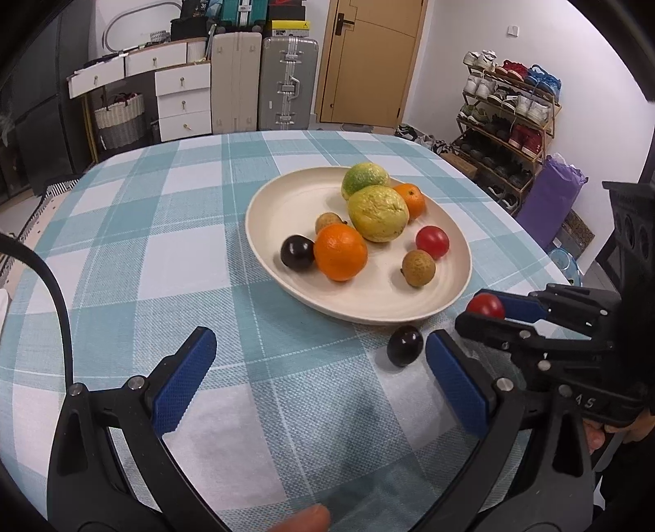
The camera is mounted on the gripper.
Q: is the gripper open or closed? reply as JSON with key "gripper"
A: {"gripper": "open"}
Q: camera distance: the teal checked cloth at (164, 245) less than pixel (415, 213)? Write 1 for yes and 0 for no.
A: 1
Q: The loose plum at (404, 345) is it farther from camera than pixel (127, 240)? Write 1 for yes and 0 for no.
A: 0
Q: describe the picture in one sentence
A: A black gripper with blue pads reaches over a table with a blue-and-white checked cloth and a plate of assorted fruit, with suitcases, a door and a rack of shoes in the background.
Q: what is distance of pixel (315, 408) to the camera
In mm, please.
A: 123 millimeters.
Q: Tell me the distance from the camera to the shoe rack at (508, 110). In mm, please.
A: 989 millimeters.
